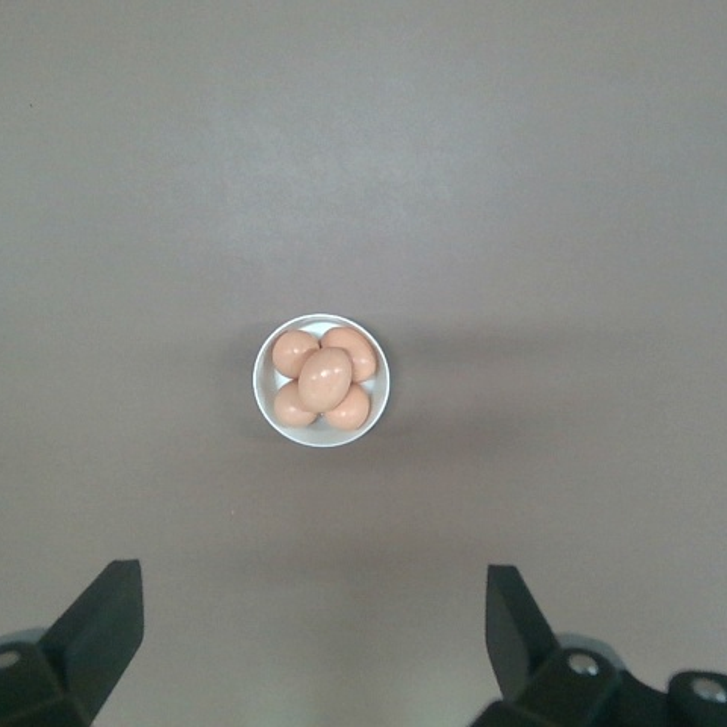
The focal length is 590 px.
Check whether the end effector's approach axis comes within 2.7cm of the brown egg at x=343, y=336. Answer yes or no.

No.

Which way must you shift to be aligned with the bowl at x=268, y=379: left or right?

Left.

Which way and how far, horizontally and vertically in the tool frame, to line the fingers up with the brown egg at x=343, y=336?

Right by 1mm, then up by 44mm.

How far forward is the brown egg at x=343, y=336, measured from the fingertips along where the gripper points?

356mm.

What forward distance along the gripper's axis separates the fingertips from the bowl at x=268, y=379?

371mm.

